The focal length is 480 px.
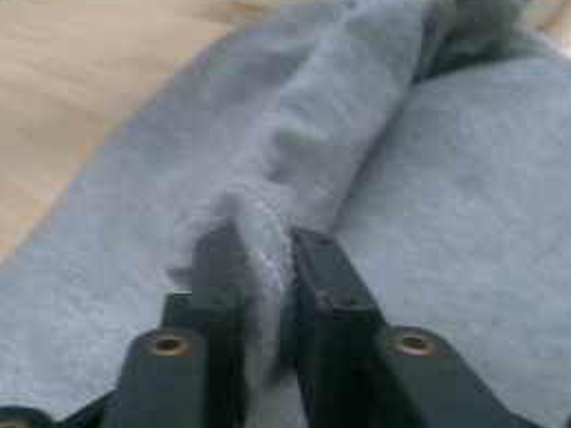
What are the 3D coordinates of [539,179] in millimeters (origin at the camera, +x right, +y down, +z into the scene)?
(112, -15, 233)

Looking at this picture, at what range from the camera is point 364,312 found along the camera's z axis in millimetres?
77

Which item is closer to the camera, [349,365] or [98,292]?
[349,365]

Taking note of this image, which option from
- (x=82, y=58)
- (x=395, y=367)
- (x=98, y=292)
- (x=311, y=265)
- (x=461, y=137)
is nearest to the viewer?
(x=395, y=367)

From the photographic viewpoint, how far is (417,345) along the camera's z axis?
7.5cm

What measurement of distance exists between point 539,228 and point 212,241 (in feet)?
0.531

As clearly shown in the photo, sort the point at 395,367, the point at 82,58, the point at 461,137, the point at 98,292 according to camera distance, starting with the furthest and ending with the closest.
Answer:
the point at 82,58
the point at 461,137
the point at 98,292
the point at 395,367

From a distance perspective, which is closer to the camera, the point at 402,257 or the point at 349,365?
the point at 349,365

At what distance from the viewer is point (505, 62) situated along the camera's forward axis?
0.954 feet

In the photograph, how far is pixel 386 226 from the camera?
219mm

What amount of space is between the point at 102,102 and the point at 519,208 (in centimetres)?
26.8

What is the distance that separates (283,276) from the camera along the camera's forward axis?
0.321 ft

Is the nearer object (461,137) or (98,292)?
(98,292)

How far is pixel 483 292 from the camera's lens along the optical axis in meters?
0.194

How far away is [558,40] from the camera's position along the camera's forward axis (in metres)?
0.338

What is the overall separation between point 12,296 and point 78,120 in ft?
0.515

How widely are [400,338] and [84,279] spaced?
0.170 meters

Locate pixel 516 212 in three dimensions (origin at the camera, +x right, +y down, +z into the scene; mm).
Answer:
(98, 0, 221)

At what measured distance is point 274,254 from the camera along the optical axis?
0.103 meters

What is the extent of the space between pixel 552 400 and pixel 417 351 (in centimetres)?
12.0

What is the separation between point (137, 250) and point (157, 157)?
0.229ft

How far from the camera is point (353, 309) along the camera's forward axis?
7.7 cm

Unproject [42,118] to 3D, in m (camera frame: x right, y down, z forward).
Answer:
(-0.173, -0.069, 0.325)
